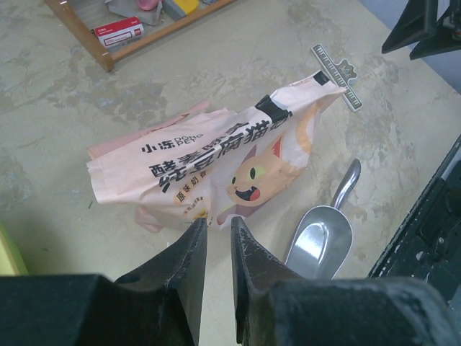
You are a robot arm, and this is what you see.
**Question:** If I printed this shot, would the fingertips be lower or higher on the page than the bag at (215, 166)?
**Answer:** Lower.

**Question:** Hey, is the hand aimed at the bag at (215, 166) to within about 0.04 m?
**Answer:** No.

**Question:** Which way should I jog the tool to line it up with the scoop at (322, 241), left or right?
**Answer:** Right.

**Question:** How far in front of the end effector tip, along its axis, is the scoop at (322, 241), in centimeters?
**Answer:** About 12.8 cm.

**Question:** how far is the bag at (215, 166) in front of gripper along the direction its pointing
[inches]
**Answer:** About 4.5 in.

